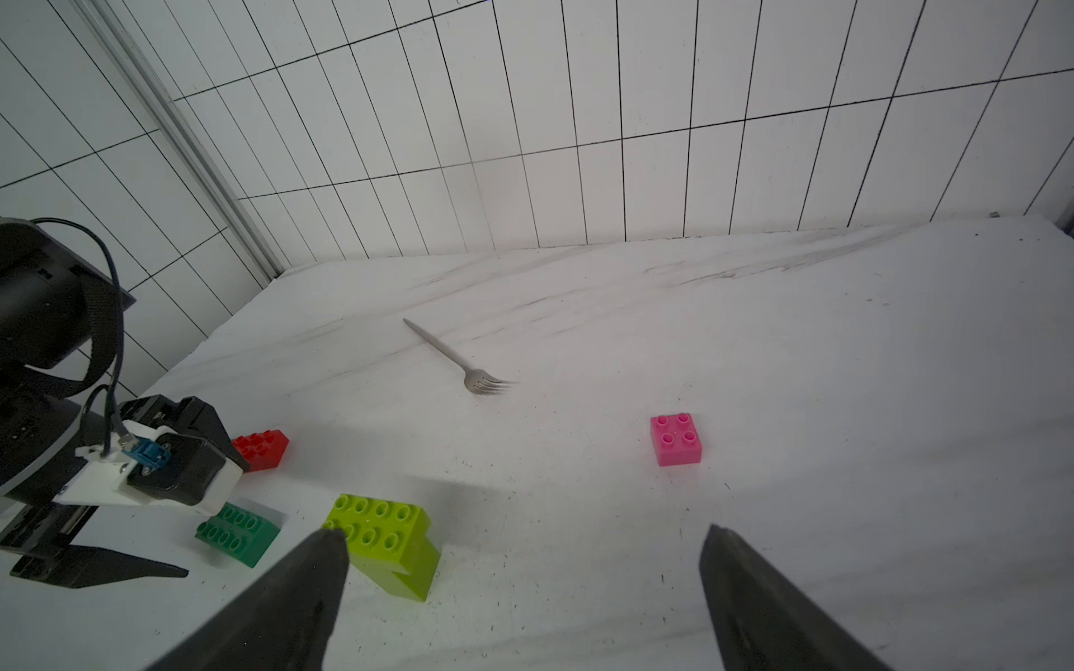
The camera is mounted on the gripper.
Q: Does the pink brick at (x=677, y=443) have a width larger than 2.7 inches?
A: Nope.
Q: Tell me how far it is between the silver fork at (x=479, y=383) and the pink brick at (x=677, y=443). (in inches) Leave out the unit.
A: 8.2
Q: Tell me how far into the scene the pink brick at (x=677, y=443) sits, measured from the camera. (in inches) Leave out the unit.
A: 11.4
